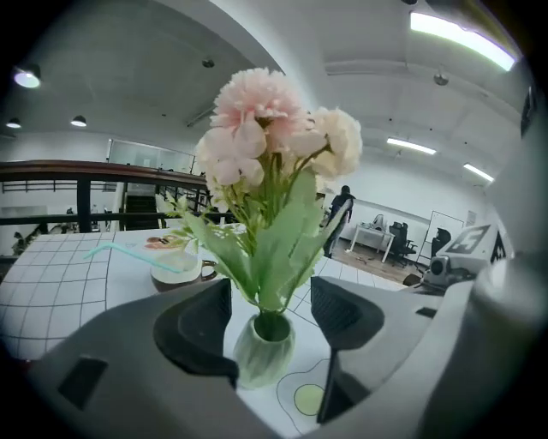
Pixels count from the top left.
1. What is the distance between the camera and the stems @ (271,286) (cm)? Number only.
7.6
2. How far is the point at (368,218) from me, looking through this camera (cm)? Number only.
365.8
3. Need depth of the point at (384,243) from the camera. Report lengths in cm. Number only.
331.5
